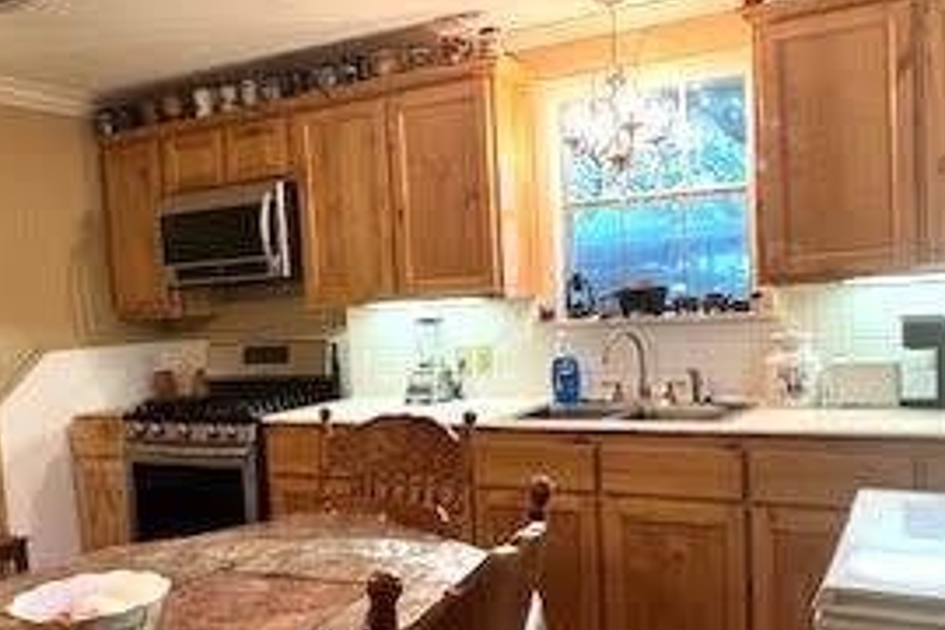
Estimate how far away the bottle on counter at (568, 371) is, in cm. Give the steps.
Edges: (562, 333), (566, 408)
Actual span ≈ 28.5 cm
Apparent span = √((566 − 562)² + (408 − 333)²) = 75 px
Focal length ≈ 920 px
Depth = focal length × actual span ÷ apparent span = 920 × 28.5 ÷ 75 = 349.6 cm
